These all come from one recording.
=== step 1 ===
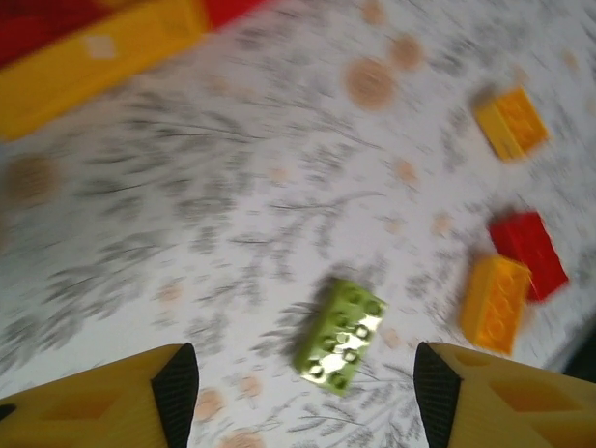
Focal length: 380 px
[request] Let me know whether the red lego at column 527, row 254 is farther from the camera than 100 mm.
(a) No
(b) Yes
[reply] (b) Yes
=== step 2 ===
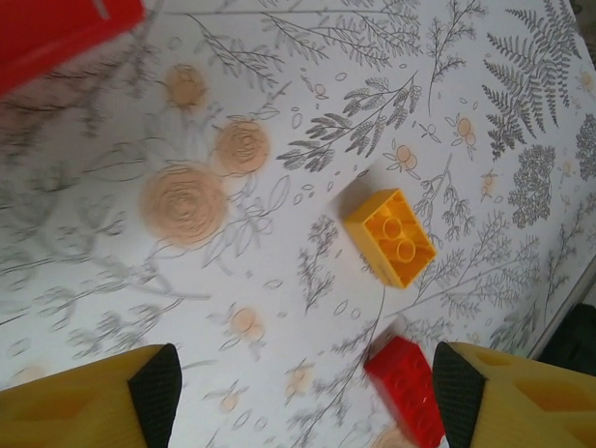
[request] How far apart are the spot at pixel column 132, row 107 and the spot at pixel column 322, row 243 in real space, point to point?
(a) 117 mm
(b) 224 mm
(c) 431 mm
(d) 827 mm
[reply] (a) 117 mm
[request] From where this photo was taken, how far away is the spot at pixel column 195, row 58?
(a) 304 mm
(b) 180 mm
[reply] (b) 180 mm
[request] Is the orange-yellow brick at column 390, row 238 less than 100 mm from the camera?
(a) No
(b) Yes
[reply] (a) No
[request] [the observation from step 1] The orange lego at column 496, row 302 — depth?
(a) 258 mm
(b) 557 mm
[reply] (a) 258 mm
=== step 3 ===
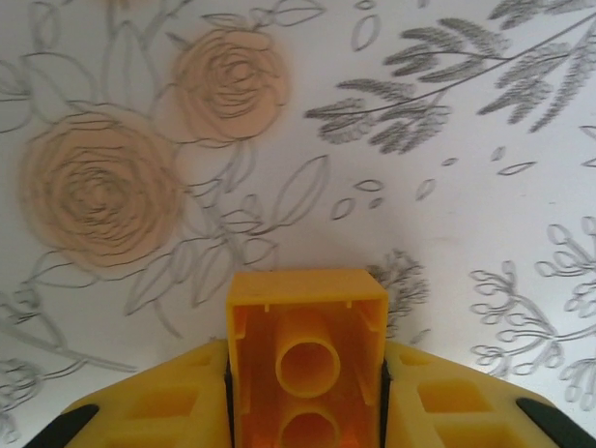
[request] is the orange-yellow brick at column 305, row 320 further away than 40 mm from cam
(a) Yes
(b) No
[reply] (a) Yes
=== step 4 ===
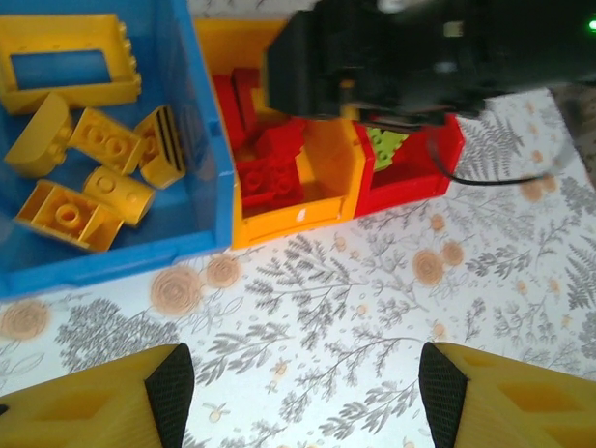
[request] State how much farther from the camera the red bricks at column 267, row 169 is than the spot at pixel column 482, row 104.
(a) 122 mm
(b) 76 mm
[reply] (a) 122 mm
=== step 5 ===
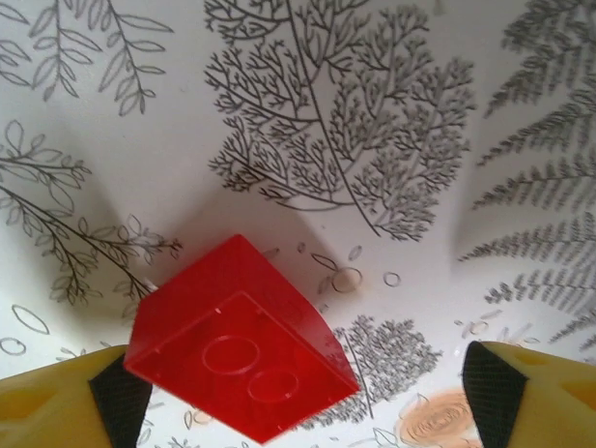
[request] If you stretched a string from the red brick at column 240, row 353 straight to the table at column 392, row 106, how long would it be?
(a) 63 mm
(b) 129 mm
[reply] (a) 63 mm
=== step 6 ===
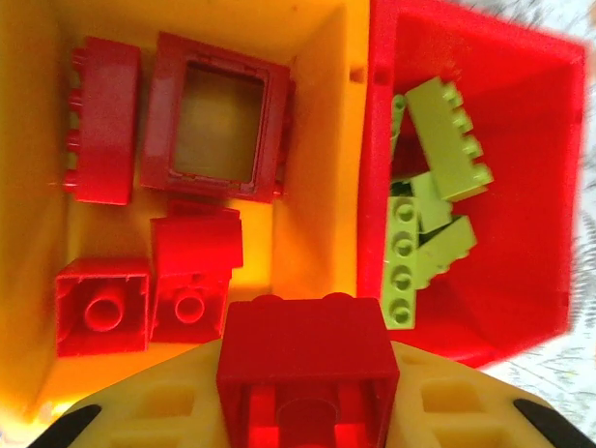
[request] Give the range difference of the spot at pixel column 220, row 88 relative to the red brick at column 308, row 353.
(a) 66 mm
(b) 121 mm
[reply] (b) 121 mm
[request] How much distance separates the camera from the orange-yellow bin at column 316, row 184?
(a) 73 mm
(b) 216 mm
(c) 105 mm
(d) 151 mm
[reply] (d) 151 mm
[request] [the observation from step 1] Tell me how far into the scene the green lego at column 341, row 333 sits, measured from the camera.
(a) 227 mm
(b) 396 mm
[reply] (a) 227 mm
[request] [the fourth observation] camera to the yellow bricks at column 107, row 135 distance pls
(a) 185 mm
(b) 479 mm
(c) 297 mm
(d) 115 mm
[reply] (c) 297 mm
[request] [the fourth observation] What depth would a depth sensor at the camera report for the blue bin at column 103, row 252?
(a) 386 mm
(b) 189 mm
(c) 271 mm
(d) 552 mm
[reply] (c) 271 mm
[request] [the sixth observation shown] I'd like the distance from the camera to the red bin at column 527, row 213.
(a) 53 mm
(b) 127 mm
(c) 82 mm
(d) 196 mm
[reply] (d) 196 mm
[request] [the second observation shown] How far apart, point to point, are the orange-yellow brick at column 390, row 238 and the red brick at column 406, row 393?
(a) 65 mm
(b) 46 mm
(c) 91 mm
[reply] (c) 91 mm
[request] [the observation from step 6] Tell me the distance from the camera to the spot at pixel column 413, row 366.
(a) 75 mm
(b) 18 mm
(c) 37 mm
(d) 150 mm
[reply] (a) 75 mm
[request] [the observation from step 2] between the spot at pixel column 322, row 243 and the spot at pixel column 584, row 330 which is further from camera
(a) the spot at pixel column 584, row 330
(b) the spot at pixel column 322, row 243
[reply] (a) the spot at pixel column 584, row 330
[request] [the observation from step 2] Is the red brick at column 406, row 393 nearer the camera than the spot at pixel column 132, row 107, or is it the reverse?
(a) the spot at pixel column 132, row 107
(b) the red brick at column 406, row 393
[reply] (a) the spot at pixel column 132, row 107
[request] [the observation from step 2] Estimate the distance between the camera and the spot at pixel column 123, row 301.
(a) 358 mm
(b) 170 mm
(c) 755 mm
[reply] (b) 170 mm
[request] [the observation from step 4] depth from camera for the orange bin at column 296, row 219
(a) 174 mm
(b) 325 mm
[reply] (b) 325 mm
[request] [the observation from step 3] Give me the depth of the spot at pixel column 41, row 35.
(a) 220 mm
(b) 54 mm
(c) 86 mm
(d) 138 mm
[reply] (c) 86 mm
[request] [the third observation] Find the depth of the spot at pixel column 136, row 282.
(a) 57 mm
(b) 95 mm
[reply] (b) 95 mm
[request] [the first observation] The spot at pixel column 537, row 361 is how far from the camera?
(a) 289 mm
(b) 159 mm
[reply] (a) 289 mm
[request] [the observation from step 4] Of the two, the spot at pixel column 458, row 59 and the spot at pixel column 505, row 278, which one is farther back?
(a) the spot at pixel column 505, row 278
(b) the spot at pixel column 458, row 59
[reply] (a) the spot at pixel column 505, row 278
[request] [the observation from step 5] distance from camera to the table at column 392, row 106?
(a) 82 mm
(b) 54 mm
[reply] (a) 82 mm
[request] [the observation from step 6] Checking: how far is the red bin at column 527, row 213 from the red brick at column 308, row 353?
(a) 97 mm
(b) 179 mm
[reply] (b) 179 mm
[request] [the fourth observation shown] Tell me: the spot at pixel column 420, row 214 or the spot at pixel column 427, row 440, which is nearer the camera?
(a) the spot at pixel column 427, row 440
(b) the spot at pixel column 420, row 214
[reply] (a) the spot at pixel column 427, row 440
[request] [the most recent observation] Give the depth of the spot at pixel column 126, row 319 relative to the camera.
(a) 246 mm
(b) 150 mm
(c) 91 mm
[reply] (b) 150 mm
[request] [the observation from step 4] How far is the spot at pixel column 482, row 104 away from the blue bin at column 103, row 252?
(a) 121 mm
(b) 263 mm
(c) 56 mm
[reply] (b) 263 mm
